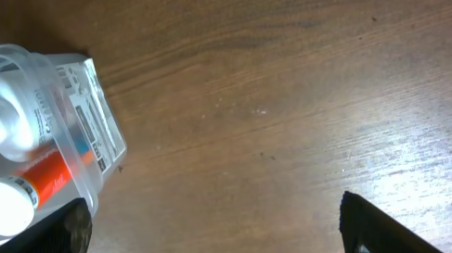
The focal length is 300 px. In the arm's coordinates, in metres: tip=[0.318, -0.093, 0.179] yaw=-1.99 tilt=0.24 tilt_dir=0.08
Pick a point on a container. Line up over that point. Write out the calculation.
Container: pixel (11, 54)
Where the gripper would land: (228, 97)
Offset right in the picture ~ -0.130 m
Offset up in the picture ~ 0.045 m
Picture right, in the arm's axes = (cos(yaw), sin(yaw)) = (cos(-1.99), sin(-1.99)) = (-0.407, -0.913)
Picture up, in the arm's axes = (-sin(yaw), cos(yaw)) = (0.913, -0.407)
Move = offset right * picture right + offset up * picture up = -0.130 * (-0.407, -0.913) + 0.045 * (0.913, -0.407) = (0.094, 0.100) m
Target = tip + move = (0.318, -0.093) + (0.094, 0.100) = (0.412, 0.007) m
Distance to move = sqrt(0.094**2 + 0.100**2) = 0.137 m
Lined up to begin with (within 0.02 m)? 0.137 >= 0.02, so no
